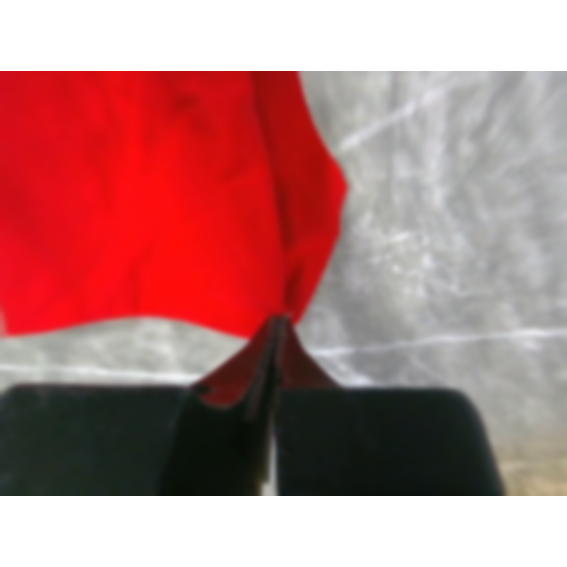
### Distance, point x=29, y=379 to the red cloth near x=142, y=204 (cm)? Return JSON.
{"estimate_cm": 16.6}

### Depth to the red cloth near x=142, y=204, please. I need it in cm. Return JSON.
{"estimate_cm": 21.2}

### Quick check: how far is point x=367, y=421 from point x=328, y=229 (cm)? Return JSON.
{"estimate_cm": 18.6}

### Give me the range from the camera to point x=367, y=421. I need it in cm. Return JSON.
{"estimate_cm": 3.2}

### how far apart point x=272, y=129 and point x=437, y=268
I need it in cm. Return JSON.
{"estimate_cm": 13.1}

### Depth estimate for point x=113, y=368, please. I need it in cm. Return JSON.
{"estimate_cm": 25.1}

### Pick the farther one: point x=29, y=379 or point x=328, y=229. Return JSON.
{"estimate": "point x=29, y=379"}

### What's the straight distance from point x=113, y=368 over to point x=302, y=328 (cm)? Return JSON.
{"estimate_cm": 14.1}

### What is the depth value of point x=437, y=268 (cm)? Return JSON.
{"estimate_cm": 22.0}

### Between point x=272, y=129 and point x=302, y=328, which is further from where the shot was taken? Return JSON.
{"estimate": "point x=302, y=328"}

